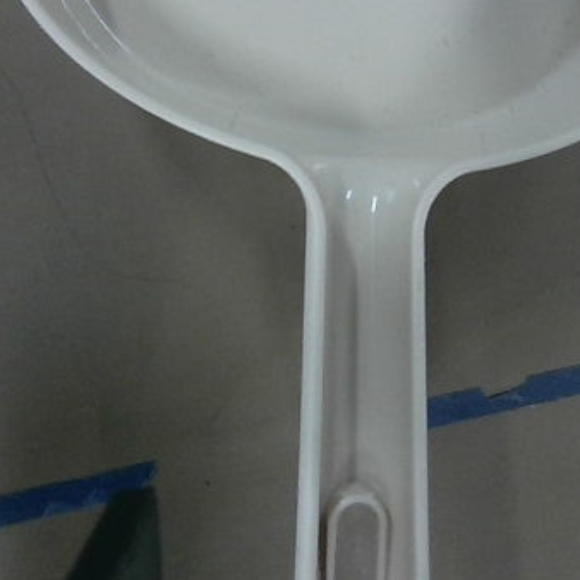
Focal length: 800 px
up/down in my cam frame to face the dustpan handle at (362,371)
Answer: up
